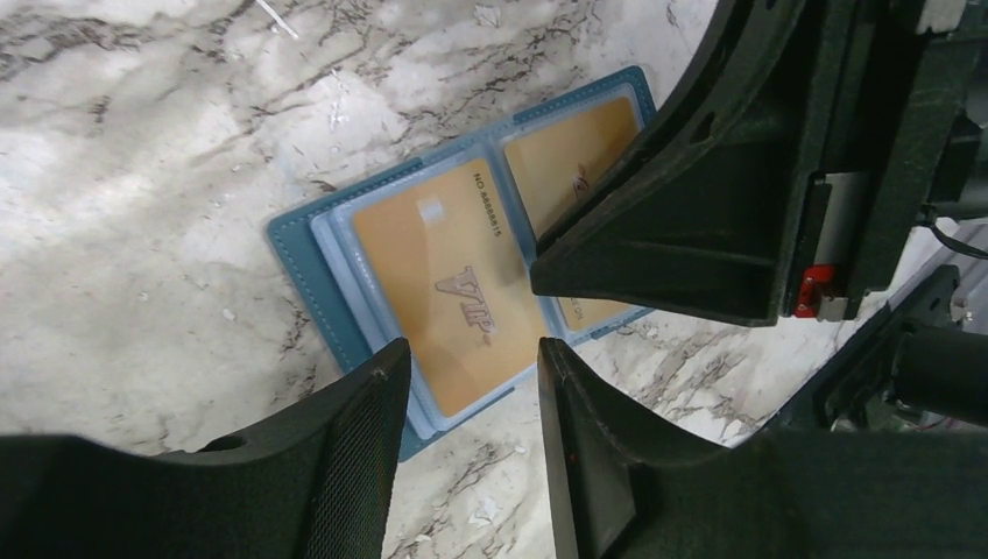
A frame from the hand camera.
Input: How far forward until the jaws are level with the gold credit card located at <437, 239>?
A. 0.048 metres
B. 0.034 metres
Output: A. 0.048 metres
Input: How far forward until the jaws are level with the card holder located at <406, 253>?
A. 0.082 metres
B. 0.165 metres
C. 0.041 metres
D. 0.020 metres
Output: C. 0.041 metres
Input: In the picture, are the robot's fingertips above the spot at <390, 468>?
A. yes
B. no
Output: A. yes
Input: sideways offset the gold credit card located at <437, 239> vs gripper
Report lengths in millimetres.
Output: 14 millimetres left
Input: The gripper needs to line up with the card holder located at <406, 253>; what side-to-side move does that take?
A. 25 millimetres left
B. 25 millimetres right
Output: A. 25 millimetres left
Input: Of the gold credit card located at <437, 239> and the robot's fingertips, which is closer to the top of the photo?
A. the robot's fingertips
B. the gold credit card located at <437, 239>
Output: B. the gold credit card located at <437, 239>
